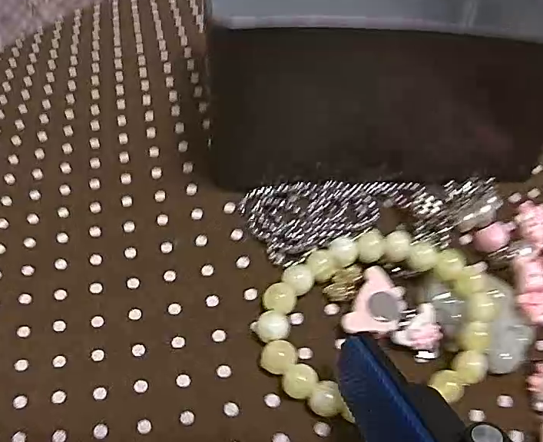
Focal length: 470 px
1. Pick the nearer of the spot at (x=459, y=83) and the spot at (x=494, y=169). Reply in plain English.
the spot at (x=459, y=83)
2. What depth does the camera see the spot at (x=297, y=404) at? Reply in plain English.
Its depth is about 121 millimetres.
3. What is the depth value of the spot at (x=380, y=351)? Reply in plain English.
It's roughly 106 millimetres from the lens.
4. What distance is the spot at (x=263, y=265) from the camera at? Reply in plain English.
Roughly 150 millimetres.
